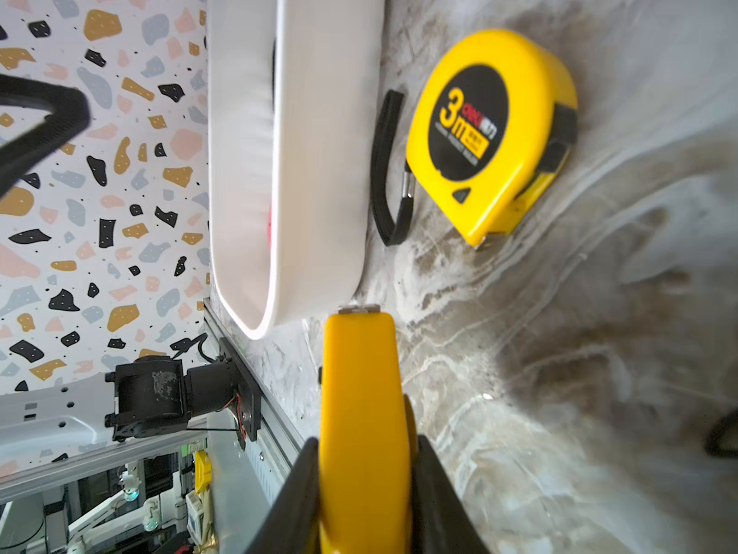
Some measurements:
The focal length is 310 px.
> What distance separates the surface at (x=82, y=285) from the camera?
about 59.2 centimeters
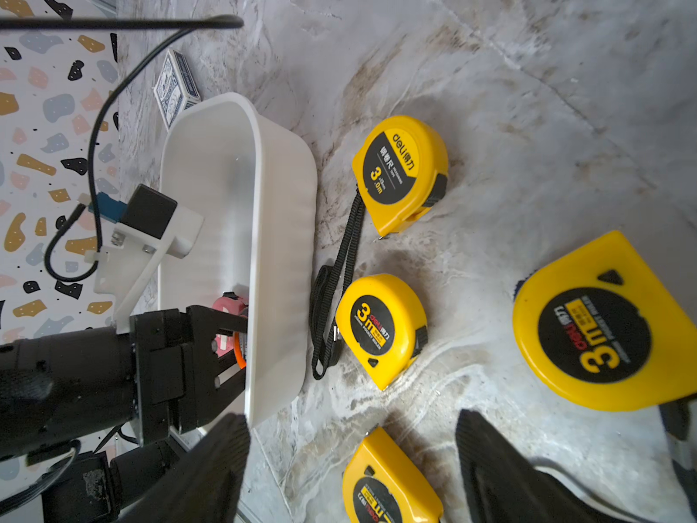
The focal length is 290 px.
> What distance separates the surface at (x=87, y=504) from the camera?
about 37.0 centimeters
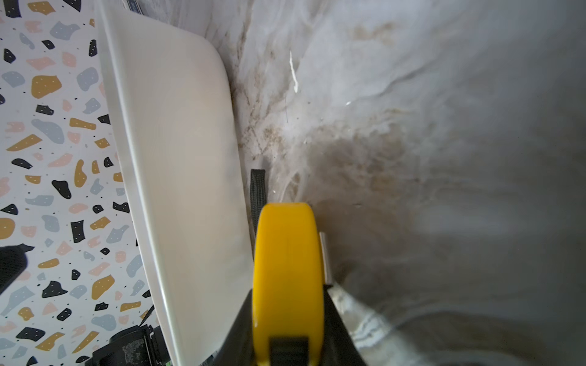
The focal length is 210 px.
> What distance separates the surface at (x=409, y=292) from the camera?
about 7.8 centimeters
